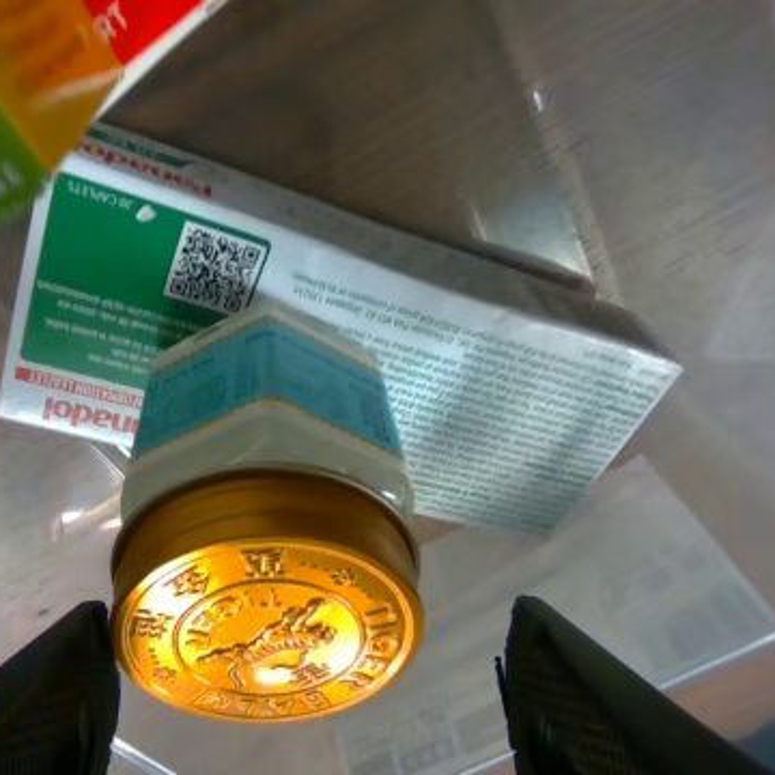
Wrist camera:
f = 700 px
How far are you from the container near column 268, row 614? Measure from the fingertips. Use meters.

0.012 meters.

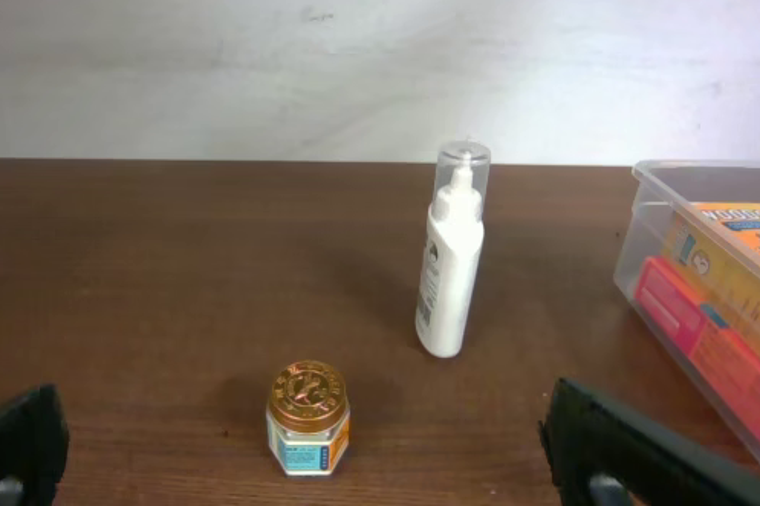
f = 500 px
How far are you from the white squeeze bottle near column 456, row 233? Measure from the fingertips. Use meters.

0.220 meters.

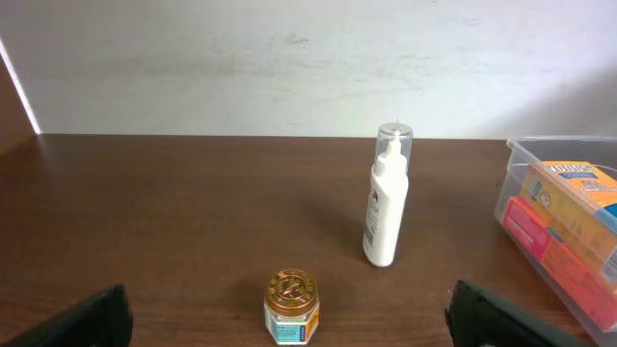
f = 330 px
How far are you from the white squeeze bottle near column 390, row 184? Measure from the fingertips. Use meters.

0.223 meters.

